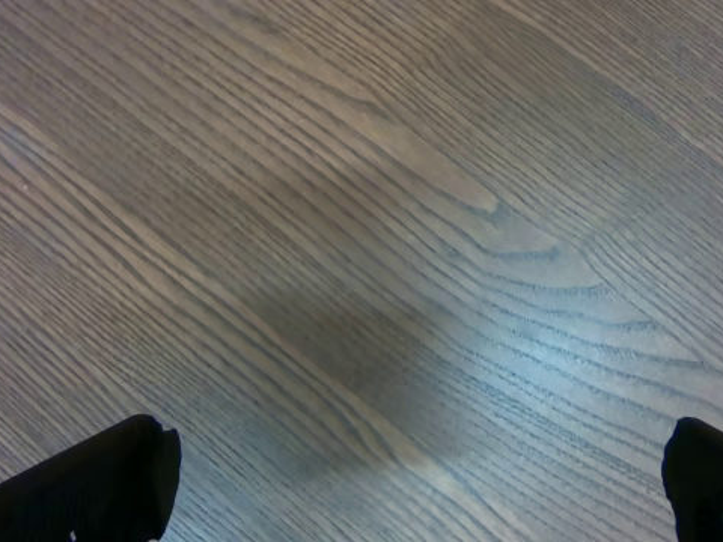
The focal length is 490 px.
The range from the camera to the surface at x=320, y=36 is 26.2 cm.
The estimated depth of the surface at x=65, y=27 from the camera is 27.0 cm.
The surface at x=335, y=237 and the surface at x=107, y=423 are 14.5 cm apart.
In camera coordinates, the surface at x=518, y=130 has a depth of 25.1 cm.
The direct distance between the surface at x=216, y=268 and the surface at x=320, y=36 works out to 13.4 cm.
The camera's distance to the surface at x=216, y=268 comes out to 25.4 cm.
